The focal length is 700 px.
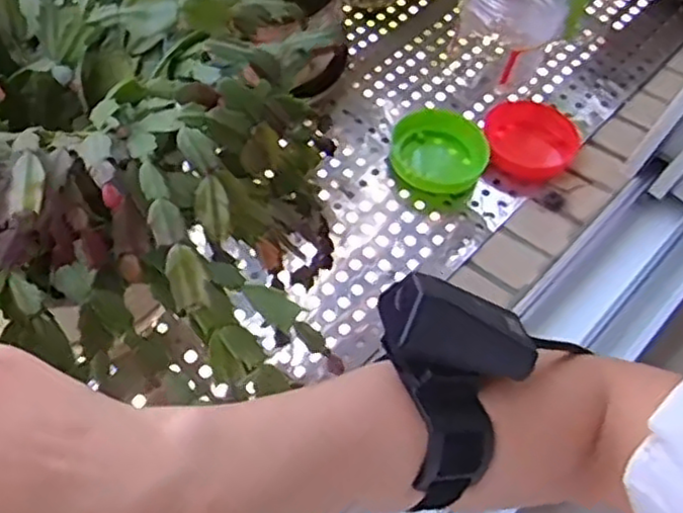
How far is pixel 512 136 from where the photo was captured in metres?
0.730

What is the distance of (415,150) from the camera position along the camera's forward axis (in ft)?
2.311

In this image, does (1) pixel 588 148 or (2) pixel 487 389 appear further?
(1) pixel 588 148

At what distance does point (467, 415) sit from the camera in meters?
0.332

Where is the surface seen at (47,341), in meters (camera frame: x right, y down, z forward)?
(-0.153, 0.044, 0.352)

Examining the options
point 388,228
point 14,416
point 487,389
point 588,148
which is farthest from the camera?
point 588,148

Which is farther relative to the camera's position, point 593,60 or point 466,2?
point 593,60

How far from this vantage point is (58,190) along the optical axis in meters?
0.293

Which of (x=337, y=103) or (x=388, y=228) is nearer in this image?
(x=388, y=228)

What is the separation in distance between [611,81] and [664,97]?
0.054 metres

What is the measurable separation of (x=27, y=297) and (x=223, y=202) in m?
0.119

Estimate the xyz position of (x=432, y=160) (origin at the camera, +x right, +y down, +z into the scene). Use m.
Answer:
(0.087, -0.096, 0.706)

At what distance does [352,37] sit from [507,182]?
0.799 feet

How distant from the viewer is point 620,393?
37.2 cm

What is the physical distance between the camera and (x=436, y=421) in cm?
32.0

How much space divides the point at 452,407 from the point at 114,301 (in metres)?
0.171

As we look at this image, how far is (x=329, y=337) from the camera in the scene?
1.974 ft

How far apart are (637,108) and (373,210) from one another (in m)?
0.318

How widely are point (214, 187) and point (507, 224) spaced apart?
40.9 cm

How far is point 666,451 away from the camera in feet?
0.994

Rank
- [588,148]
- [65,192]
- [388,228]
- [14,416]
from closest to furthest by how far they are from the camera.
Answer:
[14,416]
[65,192]
[388,228]
[588,148]

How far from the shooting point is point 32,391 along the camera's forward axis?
24.7cm

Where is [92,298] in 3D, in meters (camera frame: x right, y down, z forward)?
(-0.127, 0.022, 0.347)
